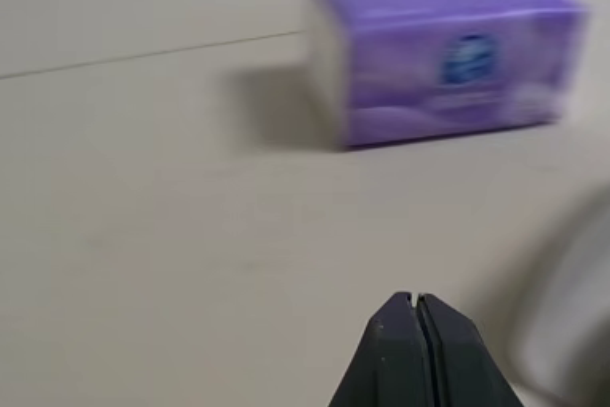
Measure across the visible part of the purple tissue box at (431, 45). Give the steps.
Physical span ≈ 13.5 cm
Edge pixels: (309, 54), (581, 35)
Apparent span = √((581 − 309)² + (54 − 35)²) = 273 px
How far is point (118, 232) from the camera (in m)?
0.264
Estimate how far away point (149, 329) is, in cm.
22.3
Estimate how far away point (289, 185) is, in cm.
28.9
